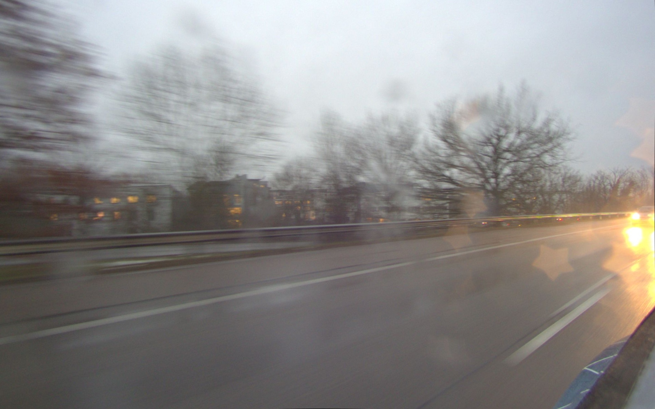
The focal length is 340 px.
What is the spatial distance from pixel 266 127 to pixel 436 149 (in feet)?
54.2

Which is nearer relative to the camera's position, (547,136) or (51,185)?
(51,185)

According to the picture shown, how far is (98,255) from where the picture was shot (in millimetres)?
19153

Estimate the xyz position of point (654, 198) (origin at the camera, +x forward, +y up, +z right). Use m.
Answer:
(72.91, 0.46, 71.28)

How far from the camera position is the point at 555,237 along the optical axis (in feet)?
49.3

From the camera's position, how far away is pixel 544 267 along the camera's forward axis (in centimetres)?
797

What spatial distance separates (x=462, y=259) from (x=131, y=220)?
89.4 feet

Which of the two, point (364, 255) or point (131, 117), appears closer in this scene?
point (364, 255)

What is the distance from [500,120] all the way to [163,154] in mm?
22395

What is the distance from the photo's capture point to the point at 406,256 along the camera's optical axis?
9.70 m

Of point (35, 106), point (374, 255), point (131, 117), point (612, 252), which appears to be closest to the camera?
point (374, 255)

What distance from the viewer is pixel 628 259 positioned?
907 cm

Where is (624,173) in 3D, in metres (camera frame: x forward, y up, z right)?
(65.47, 4.93, 58.20)

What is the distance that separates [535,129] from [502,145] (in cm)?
661

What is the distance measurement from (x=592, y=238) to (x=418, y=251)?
9624 mm

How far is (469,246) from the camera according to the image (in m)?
11.7

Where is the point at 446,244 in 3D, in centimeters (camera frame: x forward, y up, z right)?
(1232, -155, 449)

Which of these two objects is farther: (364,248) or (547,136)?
(547,136)

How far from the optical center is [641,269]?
771 centimetres

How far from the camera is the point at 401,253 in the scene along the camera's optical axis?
1016 cm

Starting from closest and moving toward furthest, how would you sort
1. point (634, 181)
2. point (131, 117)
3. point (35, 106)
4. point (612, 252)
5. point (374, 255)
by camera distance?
point (374, 255) < point (612, 252) < point (35, 106) < point (131, 117) < point (634, 181)

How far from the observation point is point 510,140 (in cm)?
2746

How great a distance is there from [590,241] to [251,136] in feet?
49.9
